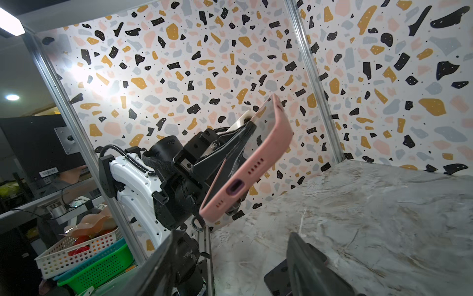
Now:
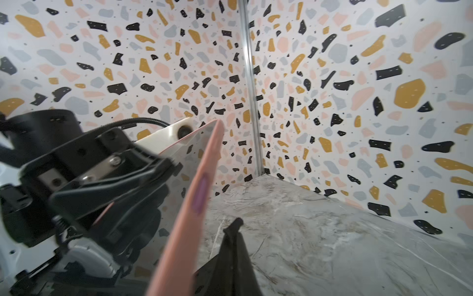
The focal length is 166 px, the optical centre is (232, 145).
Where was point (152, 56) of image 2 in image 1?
[214, 74]
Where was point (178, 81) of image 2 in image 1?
[238, 88]
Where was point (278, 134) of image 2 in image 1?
[356, 110]
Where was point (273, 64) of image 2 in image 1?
[334, 34]
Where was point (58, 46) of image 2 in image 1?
[154, 91]
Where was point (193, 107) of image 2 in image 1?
[254, 107]
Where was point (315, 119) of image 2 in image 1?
[409, 78]
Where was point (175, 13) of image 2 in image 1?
[225, 29]
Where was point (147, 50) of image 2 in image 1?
[209, 70]
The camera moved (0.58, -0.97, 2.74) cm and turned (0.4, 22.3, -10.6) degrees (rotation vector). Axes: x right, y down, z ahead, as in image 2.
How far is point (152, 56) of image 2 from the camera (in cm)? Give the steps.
Same point in image 1: (214, 74)
Lens distortion: small, but non-square pixels can throw off triangulation
Depth by eye ≈ 65.7 cm
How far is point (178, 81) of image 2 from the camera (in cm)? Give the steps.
Same point in image 1: (238, 88)
Lens distortion: small
Corrected for the turn = (238, 88) rotated by (-0.4, -22.3, 10.6) degrees = (183, 82)
Disparity in x = 183 - 178 = 5 px, too small to triangulate
Depth by eye ≈ 71.3 cm
